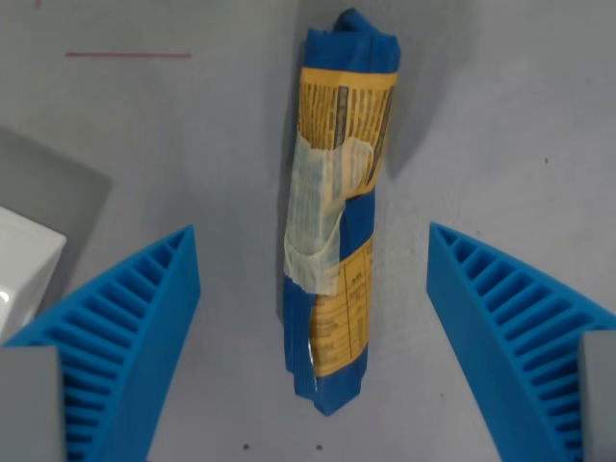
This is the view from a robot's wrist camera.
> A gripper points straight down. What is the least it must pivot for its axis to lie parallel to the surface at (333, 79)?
48°
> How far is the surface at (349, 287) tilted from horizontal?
48°
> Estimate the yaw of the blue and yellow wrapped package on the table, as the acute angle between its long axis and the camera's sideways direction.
88°
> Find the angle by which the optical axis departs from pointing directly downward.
24°
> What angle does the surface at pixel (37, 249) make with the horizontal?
89°
